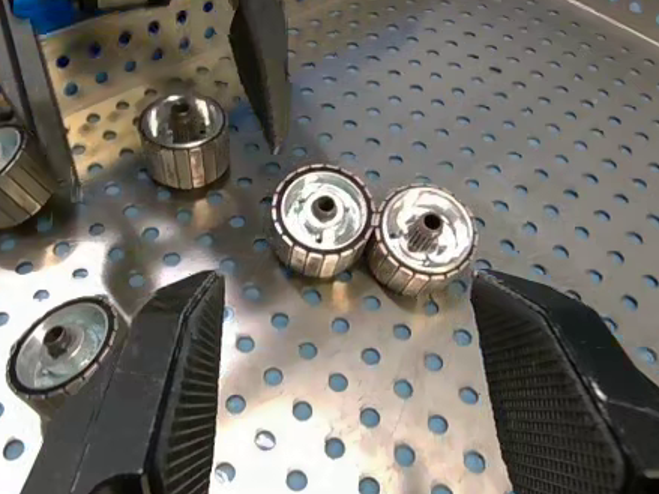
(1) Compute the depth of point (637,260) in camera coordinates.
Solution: The depth is 24.5 centimeters.
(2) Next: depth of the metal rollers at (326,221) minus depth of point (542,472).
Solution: It's 13.2 centimeters farther away.
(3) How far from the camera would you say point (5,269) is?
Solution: Estimated at 21.2 centimeters.
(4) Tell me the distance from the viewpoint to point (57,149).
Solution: The depth is 17.2 centimeters.
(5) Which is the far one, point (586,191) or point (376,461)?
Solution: Point (586,191), by depth.
